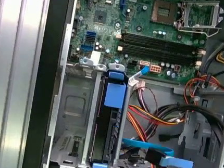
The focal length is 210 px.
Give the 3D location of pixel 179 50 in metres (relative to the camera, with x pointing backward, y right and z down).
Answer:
(-0.383, 0.120, -0.059)

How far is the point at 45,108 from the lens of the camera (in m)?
0.207

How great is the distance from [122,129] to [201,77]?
19.8 centimetres

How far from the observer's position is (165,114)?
348mm

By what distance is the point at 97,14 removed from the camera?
0.374m

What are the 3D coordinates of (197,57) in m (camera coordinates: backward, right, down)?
(-0.373, 0.148, -0.044)

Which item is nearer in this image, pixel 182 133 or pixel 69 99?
pixel 182 133

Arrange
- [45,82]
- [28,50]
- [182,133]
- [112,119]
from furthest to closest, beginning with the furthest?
[28,50] > [182,133] > [112,119] > [45,82]

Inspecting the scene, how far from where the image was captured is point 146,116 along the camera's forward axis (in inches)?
12.44

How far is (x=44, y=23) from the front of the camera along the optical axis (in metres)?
0.381

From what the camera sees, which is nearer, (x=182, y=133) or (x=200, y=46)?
(x=182, y=133)

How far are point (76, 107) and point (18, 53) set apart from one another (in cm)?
14.7

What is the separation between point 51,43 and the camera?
21.0cm

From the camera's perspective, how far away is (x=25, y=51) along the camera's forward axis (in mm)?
376

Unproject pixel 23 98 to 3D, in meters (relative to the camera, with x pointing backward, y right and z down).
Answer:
(-0.372, -0.165, 0.026)

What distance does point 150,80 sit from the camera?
39.4 cm

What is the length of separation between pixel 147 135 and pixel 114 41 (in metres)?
0.172

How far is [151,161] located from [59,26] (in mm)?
160

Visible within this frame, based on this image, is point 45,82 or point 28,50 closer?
point 45,82

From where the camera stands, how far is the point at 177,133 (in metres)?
0.398

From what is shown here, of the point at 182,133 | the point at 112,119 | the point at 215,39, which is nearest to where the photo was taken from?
the point at 112,119

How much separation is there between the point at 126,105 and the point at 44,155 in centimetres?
10.7

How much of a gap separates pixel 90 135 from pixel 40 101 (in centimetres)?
6.8
